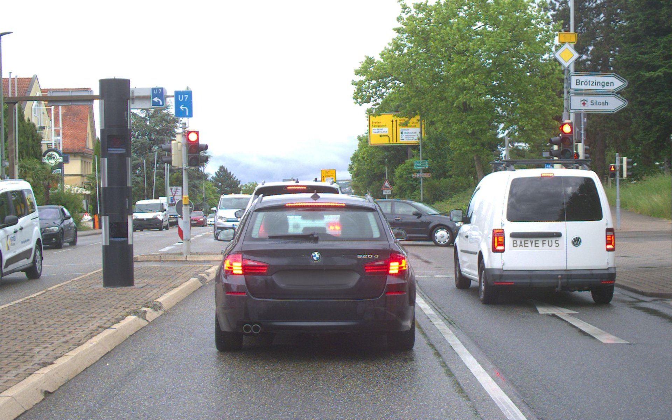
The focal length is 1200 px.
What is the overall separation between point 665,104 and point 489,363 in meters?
57.6

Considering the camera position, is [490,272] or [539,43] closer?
[490,272]

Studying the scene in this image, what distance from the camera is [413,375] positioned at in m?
10.2

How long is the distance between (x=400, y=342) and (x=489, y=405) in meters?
2.33

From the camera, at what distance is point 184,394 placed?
30.0 ft

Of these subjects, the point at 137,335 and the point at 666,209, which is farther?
the point at 666,209

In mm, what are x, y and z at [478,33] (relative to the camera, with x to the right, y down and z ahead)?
(7039, -8286, 58156)

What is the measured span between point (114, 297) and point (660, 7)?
5640 centimetres

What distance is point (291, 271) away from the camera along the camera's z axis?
1022 cm

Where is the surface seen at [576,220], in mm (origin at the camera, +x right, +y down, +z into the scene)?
(3112, 188, 15373)

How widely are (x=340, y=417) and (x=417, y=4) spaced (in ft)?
181

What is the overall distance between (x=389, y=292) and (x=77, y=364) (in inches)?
105

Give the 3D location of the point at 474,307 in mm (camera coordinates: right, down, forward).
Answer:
(1887, 1358, 16071)

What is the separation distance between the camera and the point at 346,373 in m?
10.1

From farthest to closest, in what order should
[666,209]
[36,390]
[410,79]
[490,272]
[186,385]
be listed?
[410,79]
[666,209]
[490,272]
[186,385]
[36,390]

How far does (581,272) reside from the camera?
15301 millimetres

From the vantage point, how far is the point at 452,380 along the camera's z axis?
9702mm

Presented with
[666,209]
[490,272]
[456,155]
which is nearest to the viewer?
[490,272]

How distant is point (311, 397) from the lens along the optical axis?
897cm

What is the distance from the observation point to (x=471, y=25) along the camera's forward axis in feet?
188

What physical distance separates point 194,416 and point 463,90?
2084 inches

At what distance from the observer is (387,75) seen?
61.8 metres

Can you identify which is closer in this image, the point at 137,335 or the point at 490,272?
the point at 137,335
